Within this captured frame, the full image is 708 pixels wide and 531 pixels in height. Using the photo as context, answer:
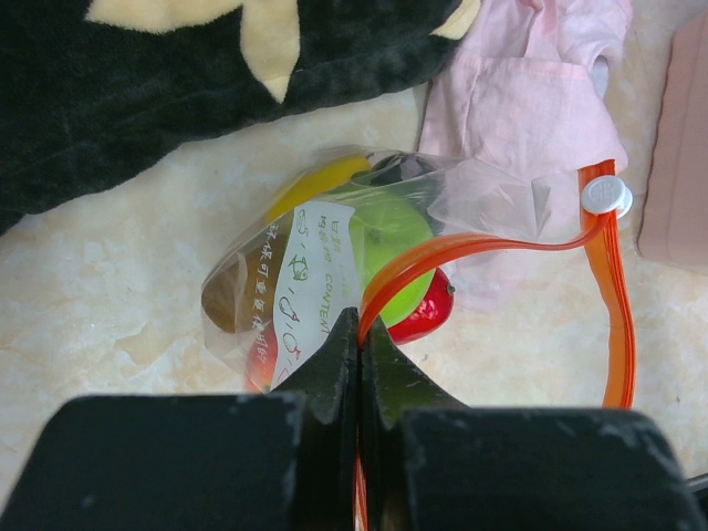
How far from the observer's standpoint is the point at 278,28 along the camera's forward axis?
243mm

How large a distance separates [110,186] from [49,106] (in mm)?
68

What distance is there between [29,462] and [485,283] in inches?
14.72

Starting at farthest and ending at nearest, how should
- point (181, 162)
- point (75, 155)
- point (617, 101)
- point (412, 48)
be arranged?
point (617, 101)
point (181, 162)
point (412, 48)
point (75, 155)

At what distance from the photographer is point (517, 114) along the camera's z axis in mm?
327

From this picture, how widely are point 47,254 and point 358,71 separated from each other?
261 millimetres

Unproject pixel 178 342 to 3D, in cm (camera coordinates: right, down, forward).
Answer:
(-14.0, 5.9, 33.3)

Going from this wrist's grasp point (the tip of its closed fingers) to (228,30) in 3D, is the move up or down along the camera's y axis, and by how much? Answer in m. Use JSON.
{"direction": "up", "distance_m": 0.144}

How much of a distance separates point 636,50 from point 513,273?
0.899 ft

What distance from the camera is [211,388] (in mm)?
338

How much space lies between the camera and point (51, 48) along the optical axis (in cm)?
19.0

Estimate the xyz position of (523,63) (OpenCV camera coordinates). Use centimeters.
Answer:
(12.1, -14.9, 31.6)

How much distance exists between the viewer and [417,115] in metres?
0.379

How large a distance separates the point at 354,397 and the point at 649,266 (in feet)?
1.518

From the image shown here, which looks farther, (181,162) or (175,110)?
(181,162)

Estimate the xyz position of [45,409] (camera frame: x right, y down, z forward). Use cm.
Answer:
(-22.9, 10.5, 31.1)

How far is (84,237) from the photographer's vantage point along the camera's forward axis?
31.7 centimetres

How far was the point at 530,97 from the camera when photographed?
32.0cm

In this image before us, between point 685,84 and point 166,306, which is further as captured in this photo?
point 685,84

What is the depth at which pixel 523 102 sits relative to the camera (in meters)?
0.322

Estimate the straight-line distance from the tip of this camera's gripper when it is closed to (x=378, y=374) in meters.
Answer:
0.058

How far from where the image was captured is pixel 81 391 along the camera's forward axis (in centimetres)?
31.7

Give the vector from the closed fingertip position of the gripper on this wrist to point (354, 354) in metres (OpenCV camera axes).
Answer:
(-0.002, 0.003, -0.042)

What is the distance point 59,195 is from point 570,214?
381 millimetres

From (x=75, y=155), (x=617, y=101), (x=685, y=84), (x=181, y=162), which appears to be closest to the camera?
(x=75, y=155)

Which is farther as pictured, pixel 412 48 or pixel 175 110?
pixel 412 48

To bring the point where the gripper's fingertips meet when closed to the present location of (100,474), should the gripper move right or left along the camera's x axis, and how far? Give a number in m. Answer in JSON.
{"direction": "left", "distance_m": 0.020}
